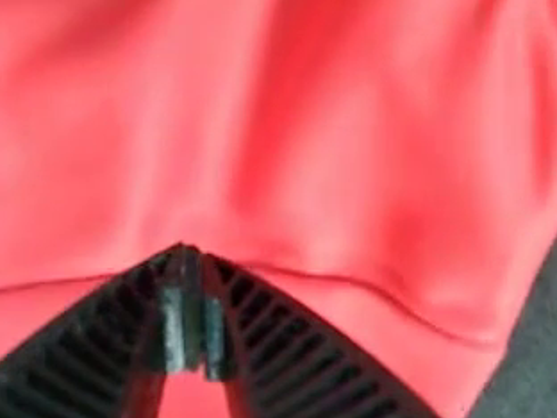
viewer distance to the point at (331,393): 3.9 inches
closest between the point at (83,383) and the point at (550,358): The point at (83,383)
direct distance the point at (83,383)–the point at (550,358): 6.0 inches
